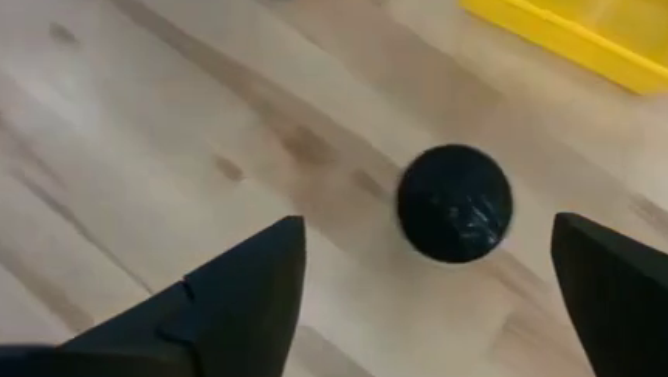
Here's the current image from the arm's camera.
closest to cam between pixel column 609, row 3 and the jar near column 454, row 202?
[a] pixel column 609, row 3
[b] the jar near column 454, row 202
[b]
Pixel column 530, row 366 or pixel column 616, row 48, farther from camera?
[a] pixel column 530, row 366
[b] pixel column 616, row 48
[a]
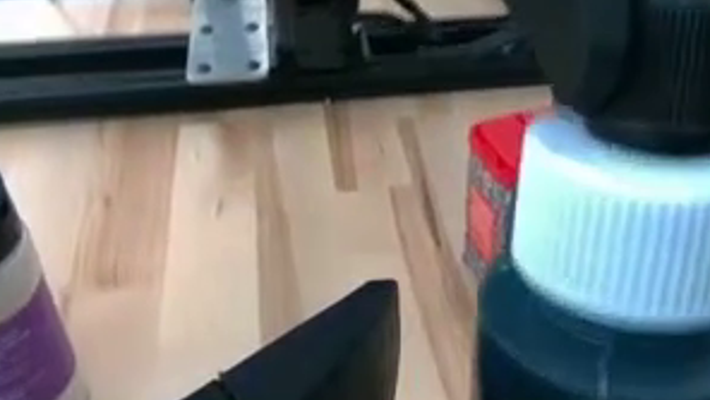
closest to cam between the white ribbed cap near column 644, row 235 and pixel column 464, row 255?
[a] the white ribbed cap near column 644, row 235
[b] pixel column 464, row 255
[a]
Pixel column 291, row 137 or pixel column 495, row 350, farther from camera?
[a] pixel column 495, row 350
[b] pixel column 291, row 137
[b]
